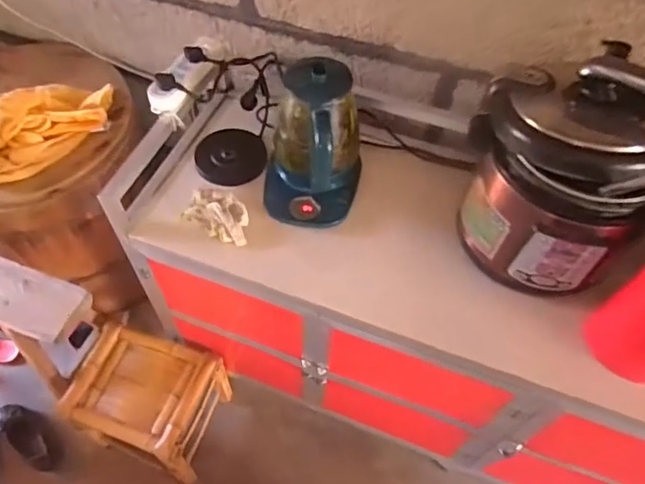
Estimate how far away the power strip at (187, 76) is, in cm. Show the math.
Opposite edges: (221, 42), (152, 112)
True size ≈ 19.0 cm
Size in pixels = sqrt((221 - 152)^2 + (112 - 42)^2) = 98 px
Focal length ≈ 510 px
Depth = focal length * true size / size in pixels = 510 * 19.0 / 98 = 98.9 cm
